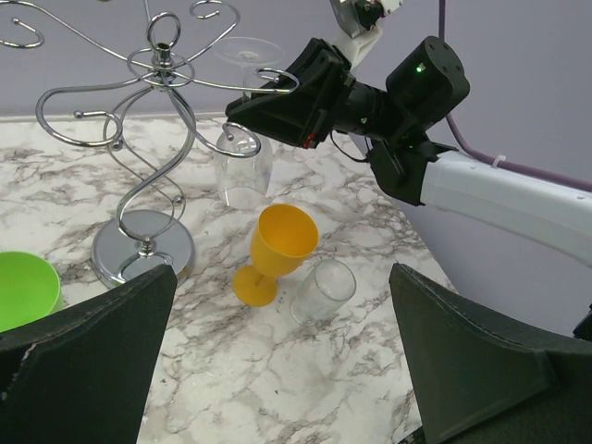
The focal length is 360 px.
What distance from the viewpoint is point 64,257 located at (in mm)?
508

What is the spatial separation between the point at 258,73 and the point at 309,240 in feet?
0.726

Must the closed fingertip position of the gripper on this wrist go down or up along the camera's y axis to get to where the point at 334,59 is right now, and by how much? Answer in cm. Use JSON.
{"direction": "up", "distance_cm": 17.7}

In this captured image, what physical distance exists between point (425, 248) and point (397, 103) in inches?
18.91

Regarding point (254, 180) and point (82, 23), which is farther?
point (82, 23)

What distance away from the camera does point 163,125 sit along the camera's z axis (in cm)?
72.8

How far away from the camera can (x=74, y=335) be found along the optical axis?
83 mm

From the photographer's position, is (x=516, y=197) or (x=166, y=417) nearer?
(x=516, y=197)

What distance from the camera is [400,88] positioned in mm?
378

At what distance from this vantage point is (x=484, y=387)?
0.076 m

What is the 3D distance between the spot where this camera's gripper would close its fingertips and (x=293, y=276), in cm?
48.8

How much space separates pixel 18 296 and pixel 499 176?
0.498 meters

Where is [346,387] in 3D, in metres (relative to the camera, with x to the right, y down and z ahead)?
(0.072, 0.245, 0.550)

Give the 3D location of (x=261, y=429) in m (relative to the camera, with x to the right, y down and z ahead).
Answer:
(-0.050, 0.268, 0.474)

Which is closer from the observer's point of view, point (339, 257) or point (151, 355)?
point (151, 355)

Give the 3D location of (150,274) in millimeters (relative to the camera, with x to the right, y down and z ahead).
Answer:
(-54, 17, 131)

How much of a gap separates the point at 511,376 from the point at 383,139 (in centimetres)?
37.8

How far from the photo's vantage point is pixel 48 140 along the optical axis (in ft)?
2.002

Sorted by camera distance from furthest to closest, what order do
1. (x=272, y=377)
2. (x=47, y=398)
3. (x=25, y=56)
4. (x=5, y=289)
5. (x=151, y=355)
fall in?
1. (x=25, y=56)
2. (x=272, y=377)
3. (x=5, y=289)
4. (x=151, y=355)
5. (x=47, y=398)

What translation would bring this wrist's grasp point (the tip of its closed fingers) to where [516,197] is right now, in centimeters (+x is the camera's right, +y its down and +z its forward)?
(20.7, -4.6, 18.2)

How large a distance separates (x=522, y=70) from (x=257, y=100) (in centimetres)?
51.5

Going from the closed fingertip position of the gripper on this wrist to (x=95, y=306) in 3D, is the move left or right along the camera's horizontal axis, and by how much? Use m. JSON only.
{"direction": "left", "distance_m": 0.049}

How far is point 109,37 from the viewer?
0.585m

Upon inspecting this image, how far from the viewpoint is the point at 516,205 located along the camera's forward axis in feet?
1.094

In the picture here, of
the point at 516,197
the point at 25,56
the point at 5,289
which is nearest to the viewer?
the point at 516,197

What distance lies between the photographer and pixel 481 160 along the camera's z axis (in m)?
0.407

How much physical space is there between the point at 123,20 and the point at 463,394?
69.2 cm
